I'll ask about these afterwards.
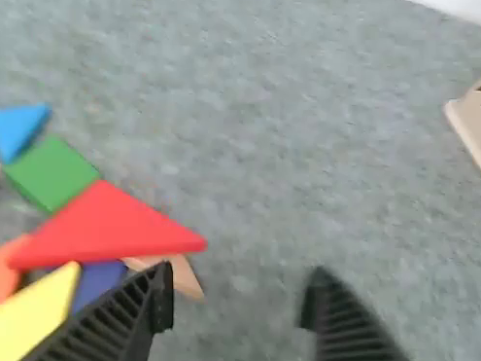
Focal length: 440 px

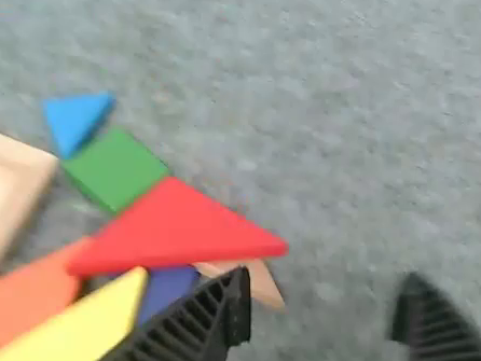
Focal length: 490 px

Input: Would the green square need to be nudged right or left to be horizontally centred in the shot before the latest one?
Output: right
